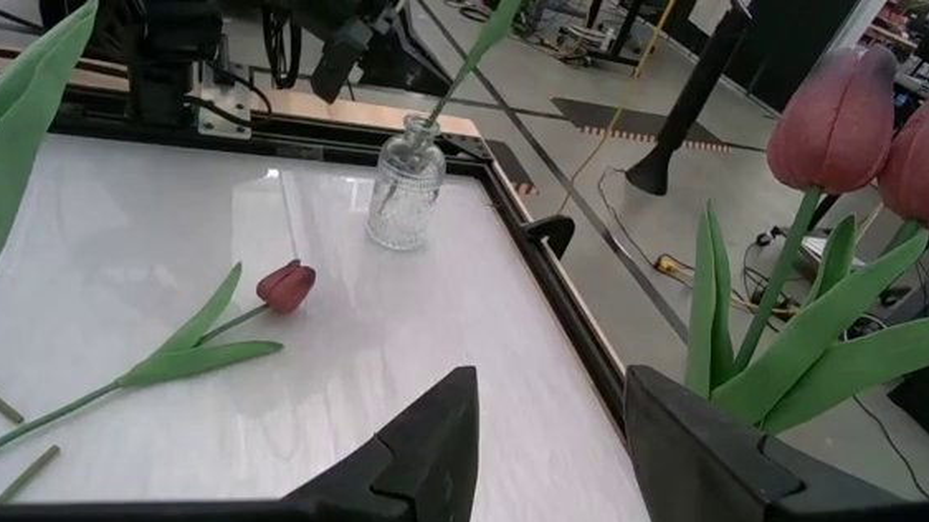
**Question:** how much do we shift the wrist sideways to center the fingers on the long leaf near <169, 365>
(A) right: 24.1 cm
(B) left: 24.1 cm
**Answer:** B

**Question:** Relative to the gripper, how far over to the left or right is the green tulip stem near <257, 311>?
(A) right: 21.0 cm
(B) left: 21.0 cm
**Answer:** B

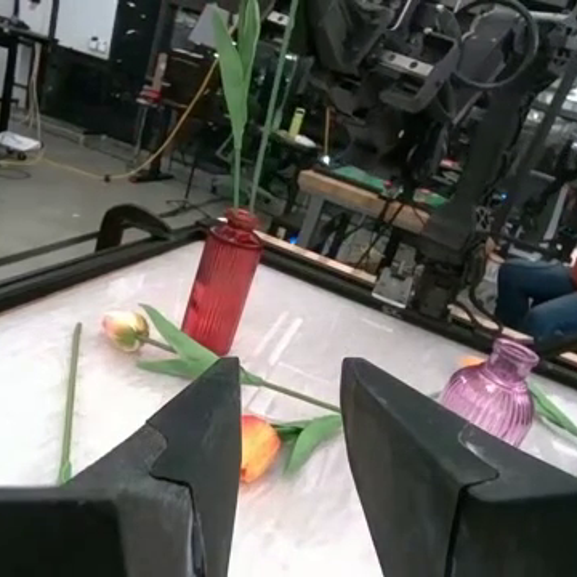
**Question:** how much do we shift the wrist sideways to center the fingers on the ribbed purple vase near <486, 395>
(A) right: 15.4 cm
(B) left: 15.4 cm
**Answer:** A

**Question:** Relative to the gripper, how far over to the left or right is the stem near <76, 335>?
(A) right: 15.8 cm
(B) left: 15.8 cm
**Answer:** B

